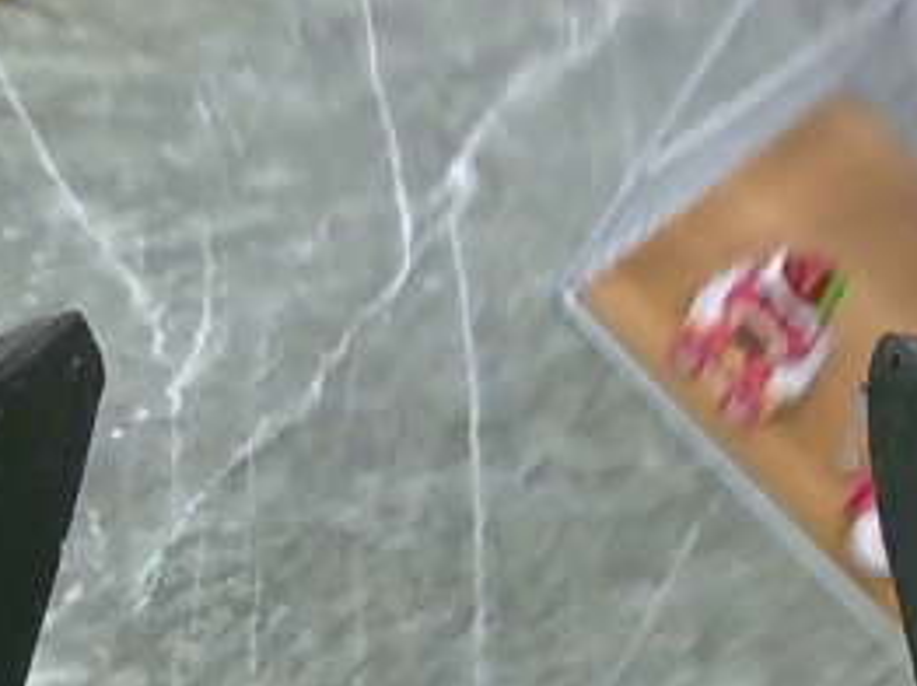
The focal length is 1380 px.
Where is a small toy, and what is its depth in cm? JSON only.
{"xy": [757, 323], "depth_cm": 49.7}
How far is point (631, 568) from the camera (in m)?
0.489
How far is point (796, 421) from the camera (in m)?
0.532
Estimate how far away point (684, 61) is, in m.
0.644
